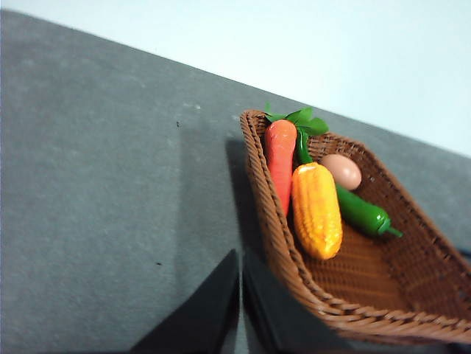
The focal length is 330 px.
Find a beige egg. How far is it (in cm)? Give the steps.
Pixel: (341, 171)
Opposite edges: (331, 154), (356, 187)
Size in the image = √((356 − 331)² + (187 − 154)²) = 41 px
Physical size ≈ 5.4 cm
Distance = focal length × physical size / size in the image = 330 × 5.4 / 41 = 43.5 cm
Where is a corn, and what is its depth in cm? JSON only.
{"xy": [316, 210], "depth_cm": 30.6}
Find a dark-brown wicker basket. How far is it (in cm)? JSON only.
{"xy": [383, 284], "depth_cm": 32.5}
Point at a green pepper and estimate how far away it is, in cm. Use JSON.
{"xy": [362, 212], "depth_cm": 36.9}
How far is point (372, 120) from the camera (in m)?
0.84
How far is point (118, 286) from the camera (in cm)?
23.8
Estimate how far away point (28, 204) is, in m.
0.27
